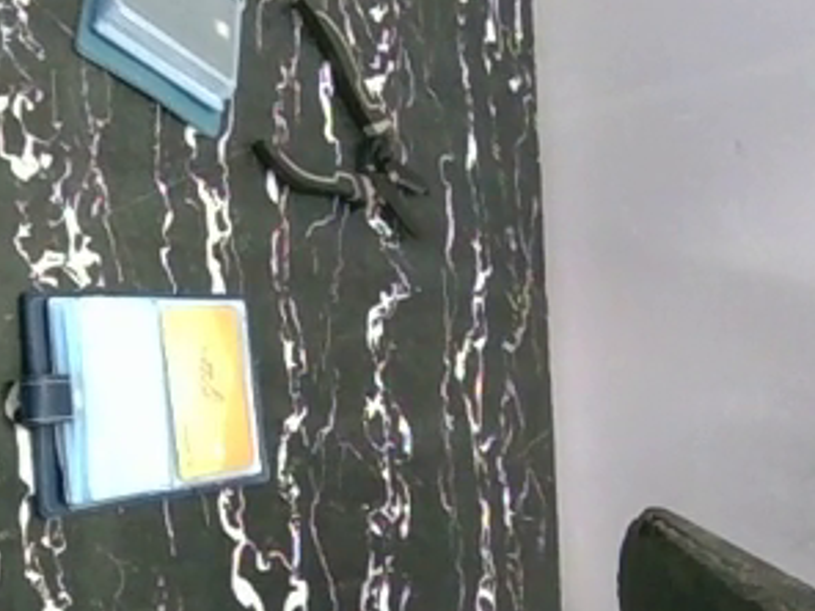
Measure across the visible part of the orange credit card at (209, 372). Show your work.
True span ~ 9.0 cm
Edges: (202, 303), (220, 475)
Apparent span = sqrt((220 - 202)**2 + (475 - 303)**2) = 173 px
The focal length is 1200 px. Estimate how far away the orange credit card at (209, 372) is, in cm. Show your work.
Distance from the camera = focal length * true span / apparent span = 1200 * 9.0 / 173 = 62.4 cm
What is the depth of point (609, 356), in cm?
95.6
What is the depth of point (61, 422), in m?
0.543
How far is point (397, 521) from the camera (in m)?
0.772
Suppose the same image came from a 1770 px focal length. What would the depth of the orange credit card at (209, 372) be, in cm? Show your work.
Distance from the camera = focal length * true span / apparent span = 1770 * 9.0 / 173 = 92.1 cm
